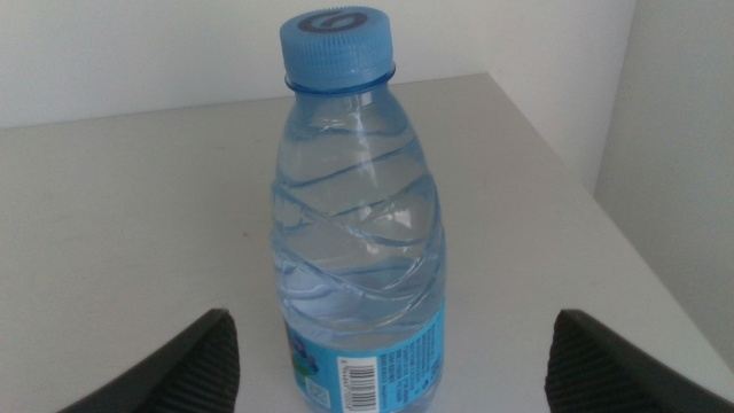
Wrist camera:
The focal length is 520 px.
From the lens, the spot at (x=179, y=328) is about 27.8 centimeters away.
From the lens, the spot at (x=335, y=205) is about 16.0 centimeters away.
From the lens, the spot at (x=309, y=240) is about 16.7 centimeters away.
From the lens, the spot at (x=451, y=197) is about 37.1 centimeters away.
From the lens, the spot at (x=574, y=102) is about 59.1 centimeters away.
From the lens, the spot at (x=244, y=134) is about 46.5 centimeters away.
